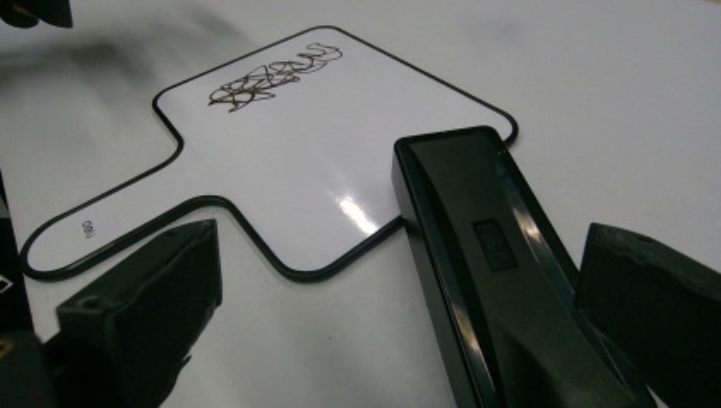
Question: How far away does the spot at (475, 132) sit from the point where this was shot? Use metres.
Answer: 0.171 metres

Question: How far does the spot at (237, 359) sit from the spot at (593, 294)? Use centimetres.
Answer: 12.4 centimetres

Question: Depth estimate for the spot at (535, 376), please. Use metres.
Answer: 0.107 metres

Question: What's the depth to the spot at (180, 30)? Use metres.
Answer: 0.353 metres

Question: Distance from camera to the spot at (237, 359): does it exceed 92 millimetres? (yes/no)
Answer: Yes

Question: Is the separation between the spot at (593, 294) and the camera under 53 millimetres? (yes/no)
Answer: No

